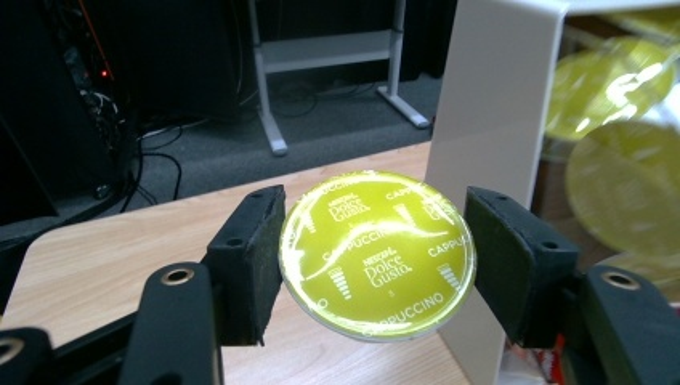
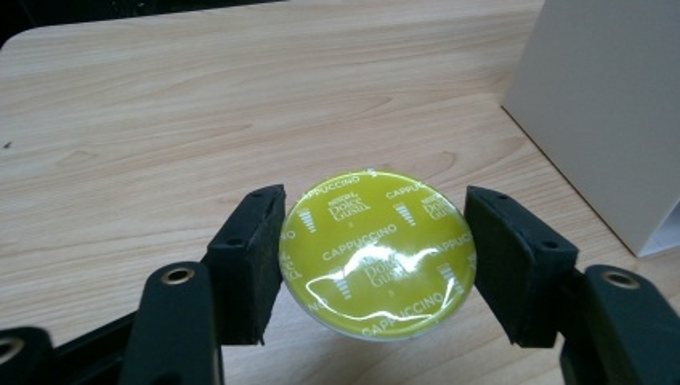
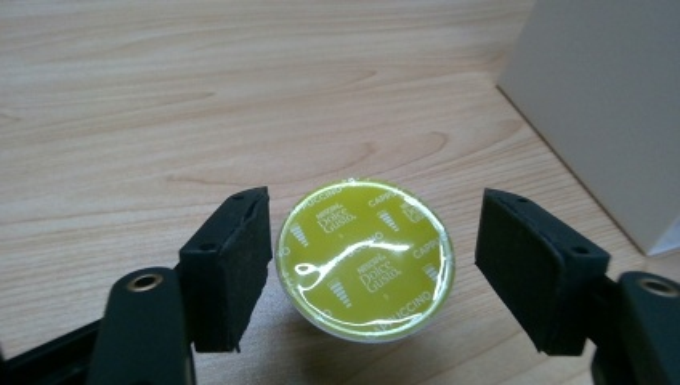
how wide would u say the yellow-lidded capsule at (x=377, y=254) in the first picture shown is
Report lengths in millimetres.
49 millimetres
